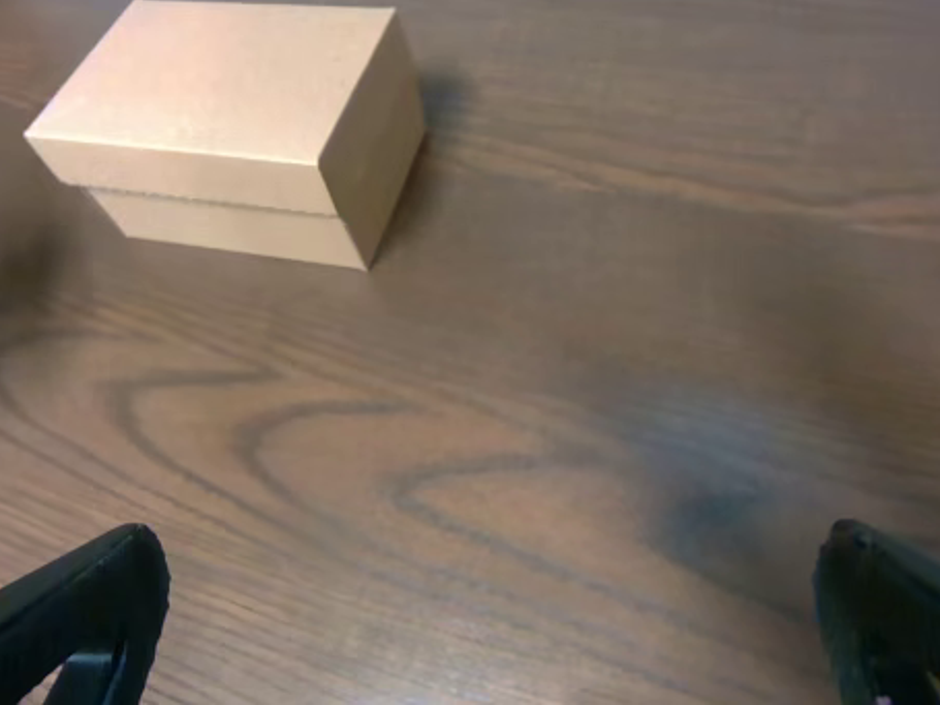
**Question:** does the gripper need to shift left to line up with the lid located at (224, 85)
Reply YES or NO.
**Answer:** YES

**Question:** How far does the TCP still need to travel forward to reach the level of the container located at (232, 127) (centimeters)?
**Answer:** 31 centimeters

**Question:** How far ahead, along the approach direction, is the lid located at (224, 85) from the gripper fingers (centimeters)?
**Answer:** 34 centimeters

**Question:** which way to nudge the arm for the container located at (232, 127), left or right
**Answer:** left

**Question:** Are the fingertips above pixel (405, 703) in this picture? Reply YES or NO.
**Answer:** YES

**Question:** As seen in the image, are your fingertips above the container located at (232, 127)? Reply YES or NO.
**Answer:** NO

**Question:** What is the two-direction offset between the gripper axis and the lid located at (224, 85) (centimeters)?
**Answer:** left by 15 centimeters / up by 4 centimeters

